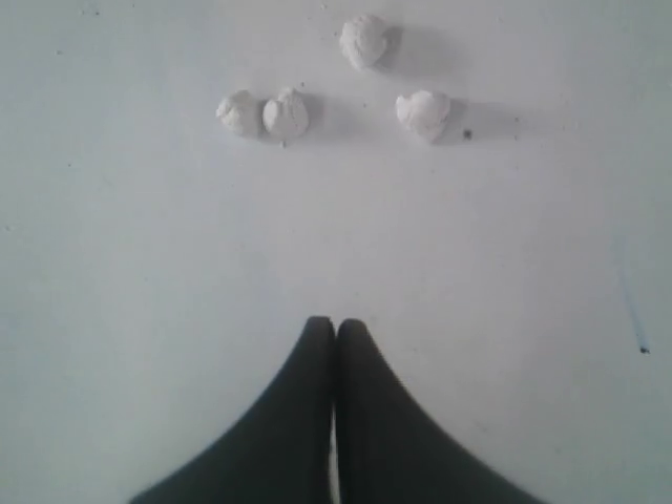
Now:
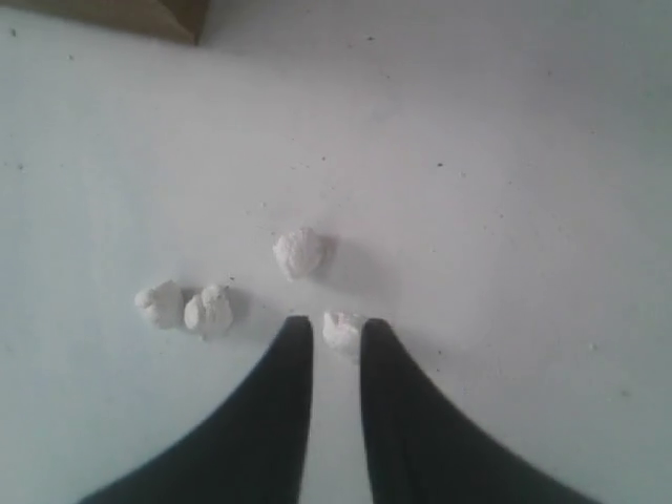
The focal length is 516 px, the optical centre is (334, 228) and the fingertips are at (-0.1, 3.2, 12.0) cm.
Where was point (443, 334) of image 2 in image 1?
[517, 100]
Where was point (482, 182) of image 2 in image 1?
out of view
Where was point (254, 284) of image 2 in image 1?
[325, 86]
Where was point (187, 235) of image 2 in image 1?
[254, 47]
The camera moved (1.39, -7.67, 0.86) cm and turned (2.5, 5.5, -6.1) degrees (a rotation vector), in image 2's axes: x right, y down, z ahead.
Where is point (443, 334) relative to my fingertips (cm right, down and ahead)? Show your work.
In image 1: (517, 100)
Lens distortion: small
With the camera's turn undone = (517, 100) rotated by (-2.5, -5.5, 6.1) degrees = (472, 144)
Parallax in y = 144 − 334 = -190 px
Pixels from centre = 144 − 228 = -84 px
Depth = (focal length × move down − pixels from centre × move ahead) ÷ parallax = (516 × (-7.67) − (-84) × 0.86) ÷ (-190) = (-3957.72 − (-72.24)) ÷ (-190) = -3885.48 ÷ (-190) = 20.4 cm
Right of the camera = (x − centre x) × depth ÷ focal length = (443 − 334) × 20.4 ÷ 516 = 4.3 cm
Down from the camera = (y − centre y) × depth ÷ focal length = (334 − 228) × 20.4 ÷ 516 = 4.2 cm
Offset = (right, down, depth) − fingertips = (4.3, 4.2, 20.4) − (-0.1, 3.2, 12.0) = (4.4, 1.0, 8.4) cm
Between the fingers? no
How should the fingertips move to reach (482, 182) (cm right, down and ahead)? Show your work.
In image 1: out of view, so can't triangulate
Depth by eye ≈ 20.8 cm
Right of the camera = (x − centre x) × depth ÷ focal length = (482 − 334) × 20.8 ÷ 516 = 6.0 cm
Down from the camera = (y − centre y) × depth ÷ focal length = (182 − 228) × 20.8 ÷ 516 = -1.9 cm
Offset = (right, down, depth) − fingertips = (6.0, -1.9, 20.8) − (-0.1, 3.2, 12.0) = (6.1, -5.1, 8.8) cm
Between the fingers? no
